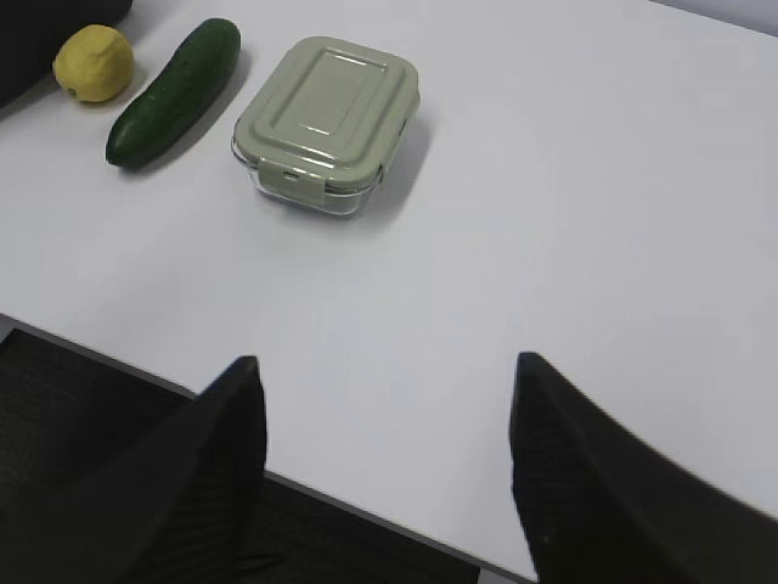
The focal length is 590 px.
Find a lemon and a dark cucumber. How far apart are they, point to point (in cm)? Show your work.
Lemon: at (92, 63), depth: about 44.6 cm
Dark cucumber: at (196, 76), depth: about 44.9 cm
Difference in the image plane: about 7.6 cm
Depth difference = 44.9 - 44.6 = 0.3 cm
Total distance = sqrt(difference in the image plane^2 + depth difference^2) = sqrt(7.6^2 + 0.3^2) = 7.6 cm
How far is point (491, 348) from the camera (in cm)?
38.1
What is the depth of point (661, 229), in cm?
45.5
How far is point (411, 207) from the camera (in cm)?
44.4
